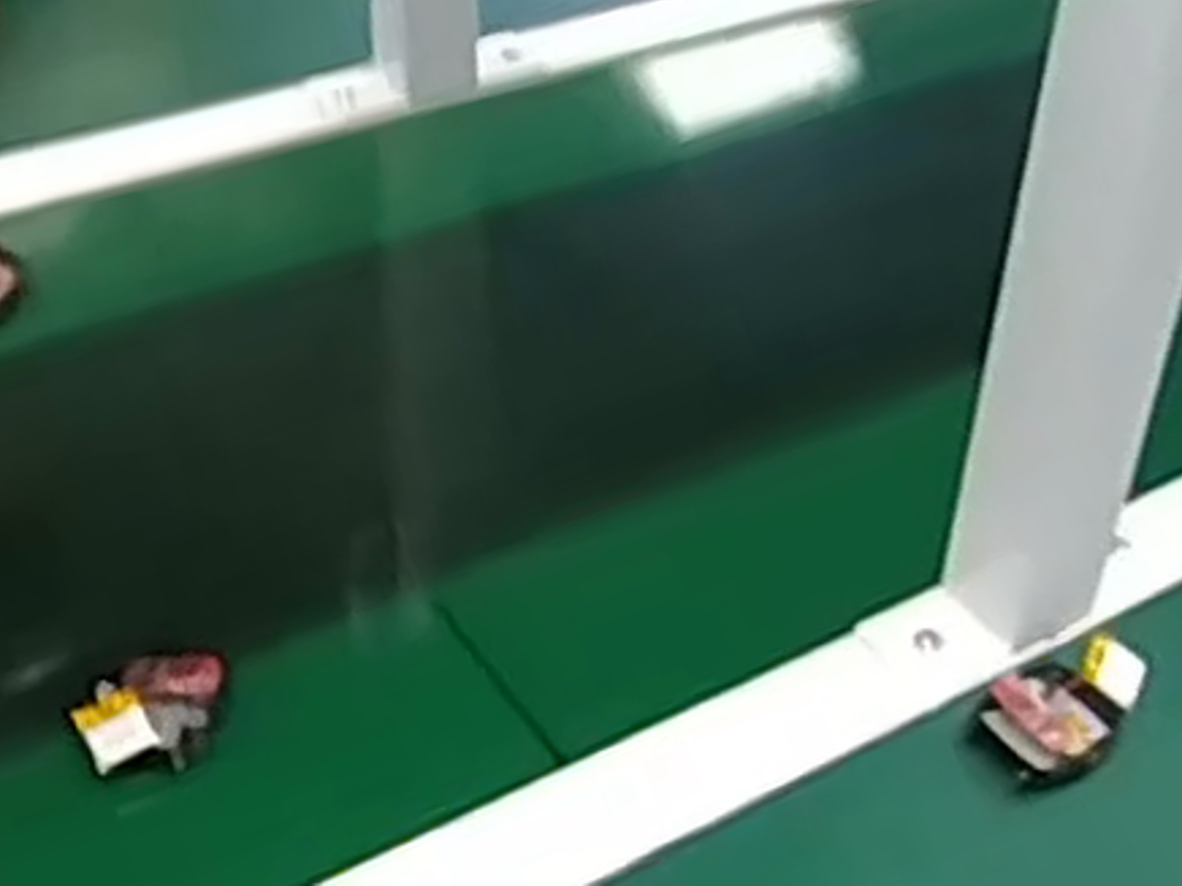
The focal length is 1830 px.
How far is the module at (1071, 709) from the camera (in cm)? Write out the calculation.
Edges: (978, 744), (1147, 661)
Actual size ≈ 6.2 cm
Apparent size = √((1147 - 978)² + (744 - 661)²) = 188 px
Depth = focal length · actual size / apparent size = 1830 · 6.2 / 188 = 60.4 cm
